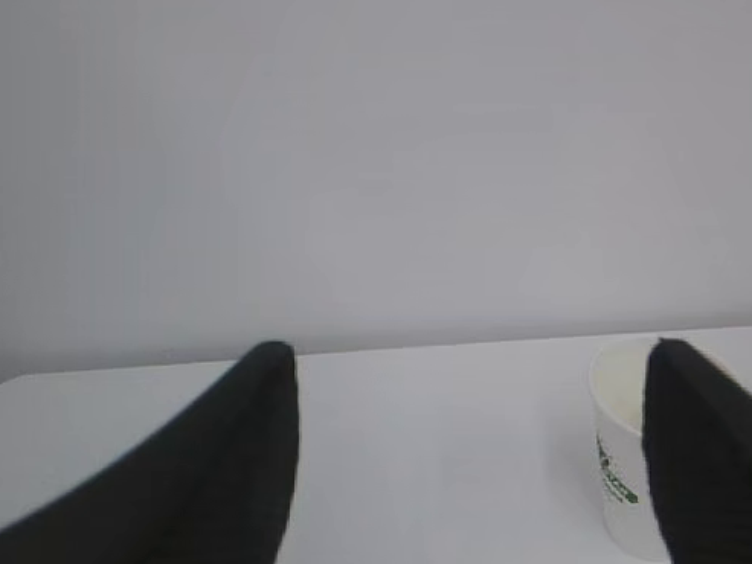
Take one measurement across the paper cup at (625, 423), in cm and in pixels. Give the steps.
Real size ~ 12.7 cm
Edges: (622, 342), (632, 554)
Apparent size = sqrt((632 - 622)**2 + (554 - 342)**2) = 212 px
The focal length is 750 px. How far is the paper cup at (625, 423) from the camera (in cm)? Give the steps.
Depth = focal length * real size / apparent size = 750 * 12.7 / 212 = 44.9 cm
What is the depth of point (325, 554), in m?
0.471
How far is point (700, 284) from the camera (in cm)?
64.0
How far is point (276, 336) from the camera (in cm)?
65.4
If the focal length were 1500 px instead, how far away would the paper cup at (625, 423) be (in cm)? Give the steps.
Depth = focal length * real size / apparent size = 1500 * 12.7 / 212 = 89.9 cm
